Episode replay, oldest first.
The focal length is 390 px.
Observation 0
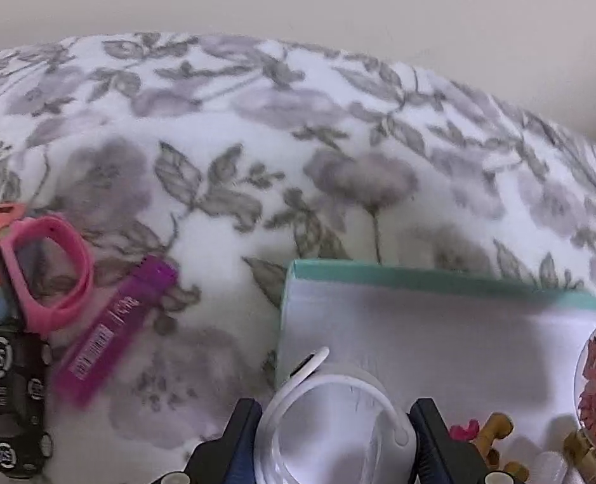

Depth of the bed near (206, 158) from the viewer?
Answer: Around 22.7 centimetres
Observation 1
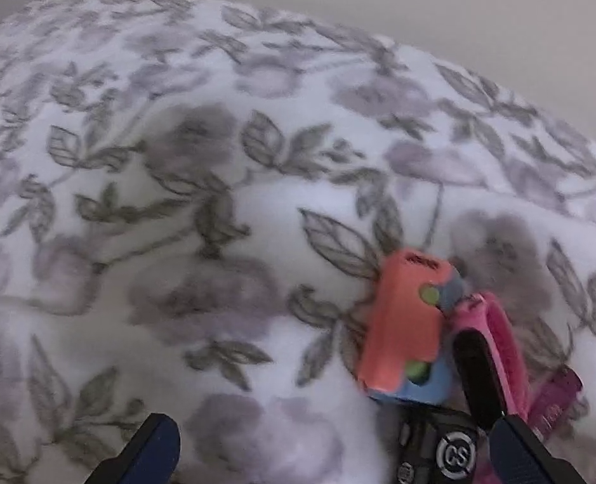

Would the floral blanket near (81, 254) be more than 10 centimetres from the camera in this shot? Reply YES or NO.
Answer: YES
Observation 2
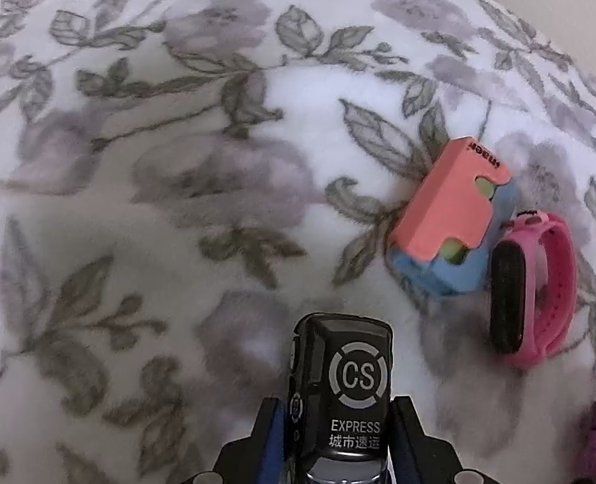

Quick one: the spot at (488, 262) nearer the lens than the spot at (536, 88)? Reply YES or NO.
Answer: YES
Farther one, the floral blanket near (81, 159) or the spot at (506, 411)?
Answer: The floral blanket near (81, 159)
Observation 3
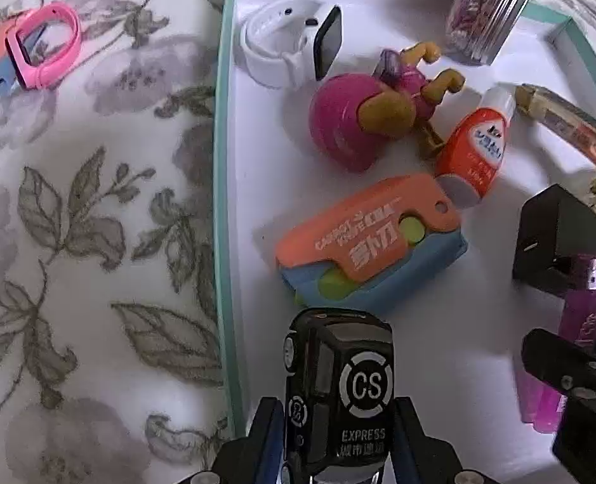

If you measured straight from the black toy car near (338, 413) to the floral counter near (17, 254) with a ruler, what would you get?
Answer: Around 16.7 centimetres
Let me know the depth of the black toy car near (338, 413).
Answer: Around 9.9 centimetres
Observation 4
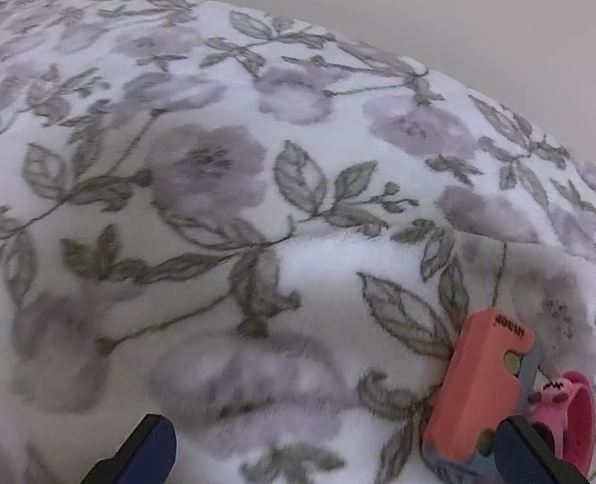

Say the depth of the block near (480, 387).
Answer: Around 13.2 centimetres
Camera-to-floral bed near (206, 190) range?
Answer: Around 19.0 centimetres
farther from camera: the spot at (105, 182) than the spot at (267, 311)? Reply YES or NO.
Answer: YES
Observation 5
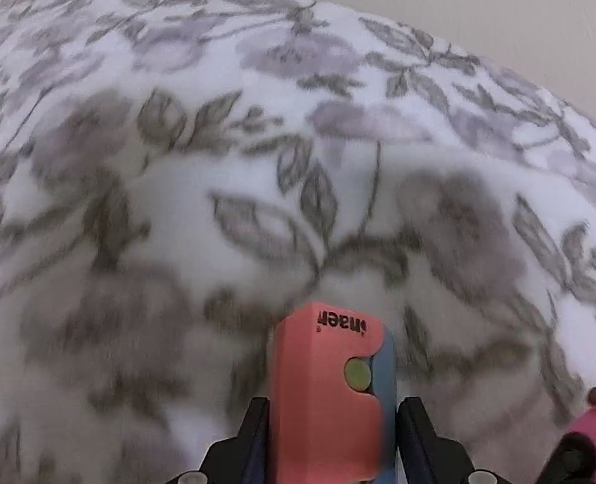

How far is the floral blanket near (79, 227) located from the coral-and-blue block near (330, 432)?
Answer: Around 13.6 centimetres
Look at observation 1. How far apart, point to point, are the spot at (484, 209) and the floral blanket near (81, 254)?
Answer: Around 23.4 centimetres
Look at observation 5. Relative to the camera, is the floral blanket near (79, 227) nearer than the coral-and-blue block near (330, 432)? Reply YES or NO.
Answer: NO
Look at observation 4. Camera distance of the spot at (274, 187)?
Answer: Around 19.6 centimetres
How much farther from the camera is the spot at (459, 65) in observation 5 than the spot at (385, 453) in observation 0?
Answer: 16.6 centimetres
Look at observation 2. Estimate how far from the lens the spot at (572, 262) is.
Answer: Around 14.5 centimetres
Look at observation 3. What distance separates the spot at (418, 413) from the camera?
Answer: Around 13.9 centimetres
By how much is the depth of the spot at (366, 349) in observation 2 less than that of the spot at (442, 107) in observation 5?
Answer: 11.1 centimetres
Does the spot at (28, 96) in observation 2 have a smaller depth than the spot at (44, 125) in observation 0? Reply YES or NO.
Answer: YES
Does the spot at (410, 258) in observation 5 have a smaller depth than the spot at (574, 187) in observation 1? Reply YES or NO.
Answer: YES
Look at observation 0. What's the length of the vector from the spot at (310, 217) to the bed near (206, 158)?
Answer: Around 7.3 centimetres
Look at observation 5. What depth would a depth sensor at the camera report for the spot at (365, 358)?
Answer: Around 11.0 centimetres
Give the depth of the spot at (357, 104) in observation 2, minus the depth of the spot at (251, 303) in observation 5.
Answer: 3.5 centimetres
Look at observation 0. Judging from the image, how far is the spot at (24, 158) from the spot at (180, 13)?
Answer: Around 19.3 centimetres
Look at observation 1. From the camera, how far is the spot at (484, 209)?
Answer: Around 21.3 centimetres
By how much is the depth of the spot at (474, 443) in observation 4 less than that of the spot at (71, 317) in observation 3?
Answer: 2.9 centimetres
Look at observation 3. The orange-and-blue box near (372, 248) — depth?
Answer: Around 13.7 centimetres
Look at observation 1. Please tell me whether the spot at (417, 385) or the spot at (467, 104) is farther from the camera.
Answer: The spot at (467, 104)
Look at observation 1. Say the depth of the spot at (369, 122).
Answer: Around 25.4 centimetres
